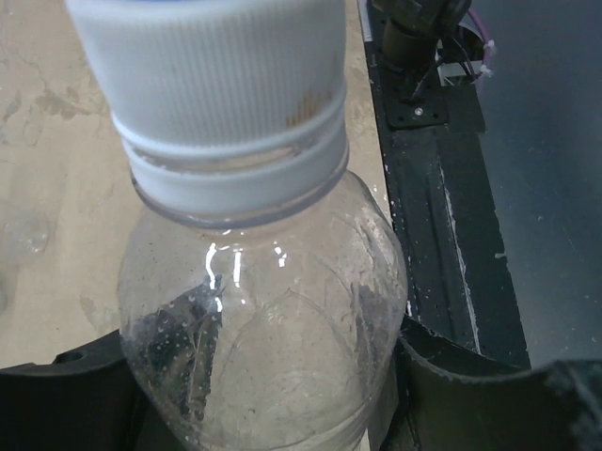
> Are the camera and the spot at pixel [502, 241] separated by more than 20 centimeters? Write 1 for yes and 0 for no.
1
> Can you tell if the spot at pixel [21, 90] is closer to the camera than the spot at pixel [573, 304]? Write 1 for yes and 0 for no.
0
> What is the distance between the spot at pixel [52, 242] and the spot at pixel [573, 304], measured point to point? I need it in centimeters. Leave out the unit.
55.4
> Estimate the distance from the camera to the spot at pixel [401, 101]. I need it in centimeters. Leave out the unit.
43.1
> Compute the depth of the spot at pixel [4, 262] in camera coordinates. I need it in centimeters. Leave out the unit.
39.3
